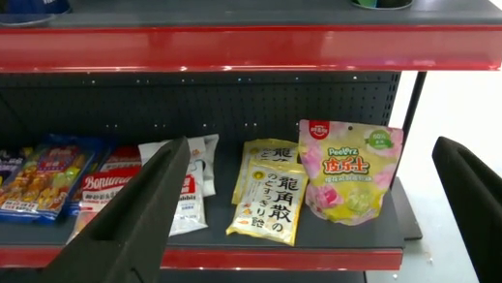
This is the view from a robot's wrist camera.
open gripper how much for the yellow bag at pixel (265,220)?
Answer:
0.118m
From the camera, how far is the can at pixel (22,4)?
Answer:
0.282m
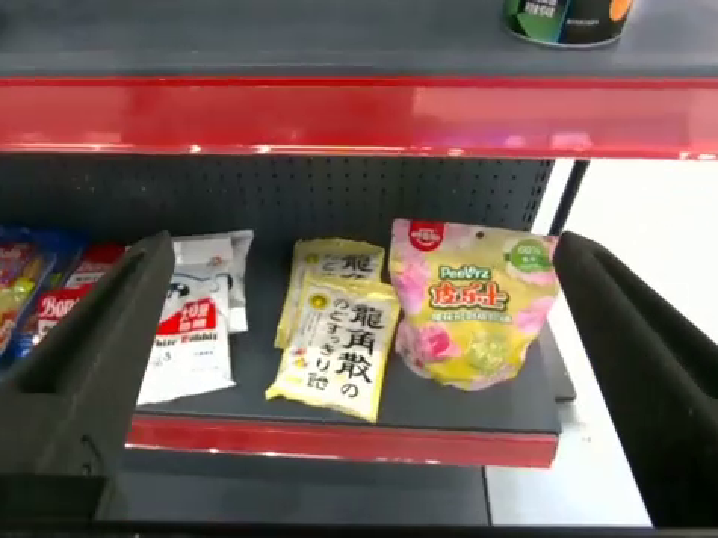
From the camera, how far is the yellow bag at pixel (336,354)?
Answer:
0.596m
